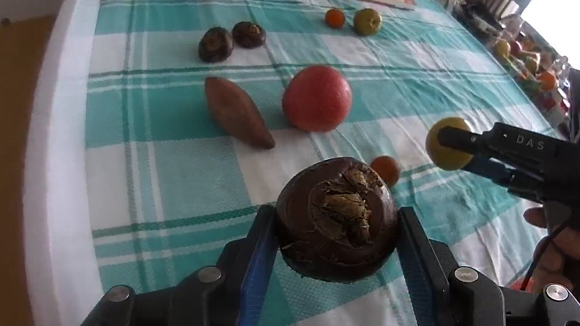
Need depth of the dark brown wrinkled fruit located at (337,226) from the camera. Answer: 0.102 meters
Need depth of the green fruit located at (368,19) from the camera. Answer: 0.496 meters
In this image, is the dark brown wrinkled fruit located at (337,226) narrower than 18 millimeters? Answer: No
